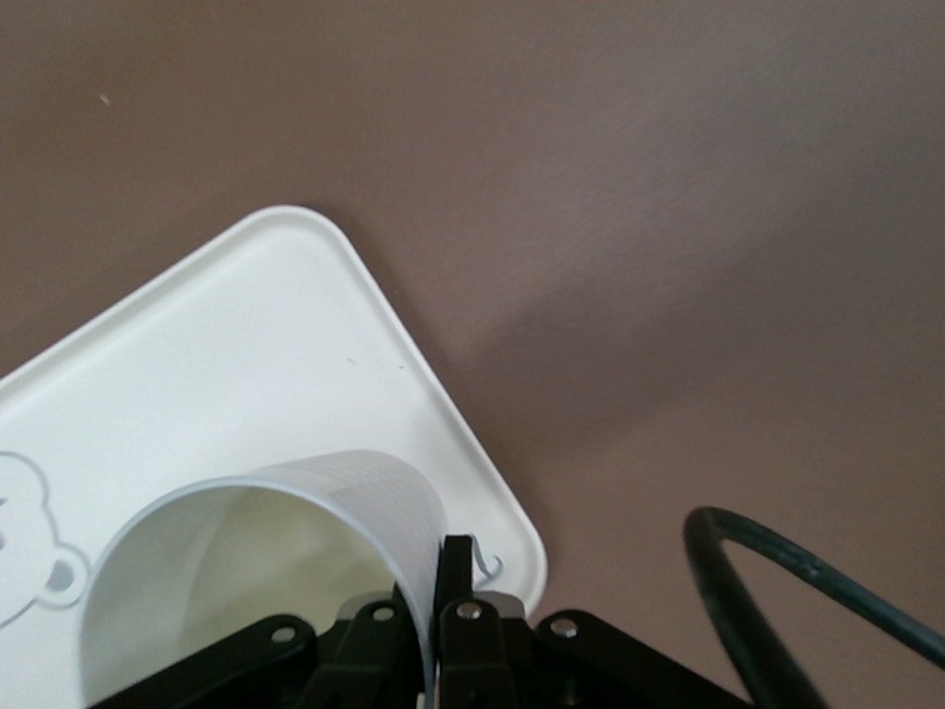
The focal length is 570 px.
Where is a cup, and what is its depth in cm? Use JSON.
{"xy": [306, 535], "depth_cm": 19.4}
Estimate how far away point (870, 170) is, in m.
0.266
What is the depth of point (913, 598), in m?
0.274
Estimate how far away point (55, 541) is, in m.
0.270
